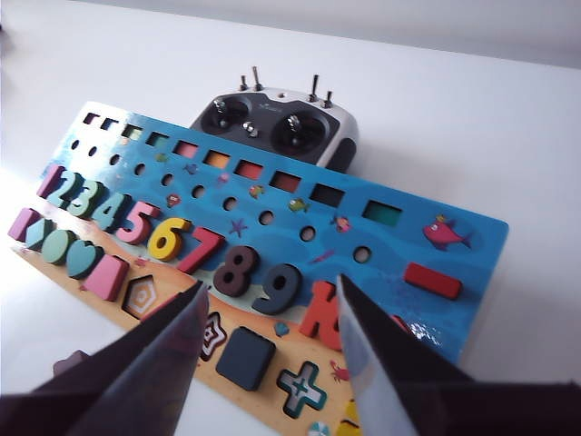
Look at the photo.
### Which is at a greater distance from the camera, the cube or the remote controller?
The remote controller

### From this photo, how wide is the cube?
3.4 centimeters

